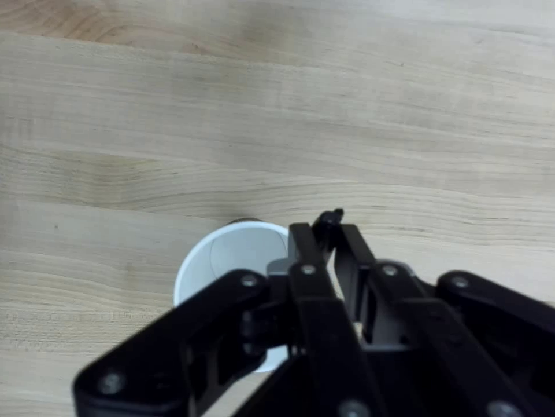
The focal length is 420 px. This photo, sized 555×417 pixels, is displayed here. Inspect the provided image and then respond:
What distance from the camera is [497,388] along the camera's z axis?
3.02 inches

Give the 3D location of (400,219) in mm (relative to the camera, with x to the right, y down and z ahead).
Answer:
(100, 9, 354)

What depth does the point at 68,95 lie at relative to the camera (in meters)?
0.319

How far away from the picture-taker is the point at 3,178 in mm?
321

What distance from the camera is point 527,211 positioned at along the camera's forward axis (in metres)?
0.363

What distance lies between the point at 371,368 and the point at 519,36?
0.349 metres

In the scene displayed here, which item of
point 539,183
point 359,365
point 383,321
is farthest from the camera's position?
point 539,183

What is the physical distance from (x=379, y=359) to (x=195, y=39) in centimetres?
29.3

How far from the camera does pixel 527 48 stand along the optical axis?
1.138ft

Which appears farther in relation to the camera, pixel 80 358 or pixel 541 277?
pixel 541 277

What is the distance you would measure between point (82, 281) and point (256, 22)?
0.812 ft

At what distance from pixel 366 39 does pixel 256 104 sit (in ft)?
0.322

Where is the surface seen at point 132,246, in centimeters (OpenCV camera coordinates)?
(-11.8, 3.1, 33.7)

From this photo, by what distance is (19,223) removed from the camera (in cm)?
32.6

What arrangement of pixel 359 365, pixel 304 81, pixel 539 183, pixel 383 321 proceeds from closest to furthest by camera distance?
pixel 359 365 → pixel 383 321 → pixel 304 81 → pixel 539 183

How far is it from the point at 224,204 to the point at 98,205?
0.100 meters

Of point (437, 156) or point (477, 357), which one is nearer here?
point (477, 357)

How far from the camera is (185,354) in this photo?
0.299 ft

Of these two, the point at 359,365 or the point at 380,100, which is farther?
the point at 380,100

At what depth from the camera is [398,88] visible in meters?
0.341

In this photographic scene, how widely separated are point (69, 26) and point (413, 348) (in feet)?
1.094

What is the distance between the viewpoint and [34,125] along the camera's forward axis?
1.046 feet

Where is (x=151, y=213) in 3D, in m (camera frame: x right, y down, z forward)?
(-0.101, 0.004, 0.335)
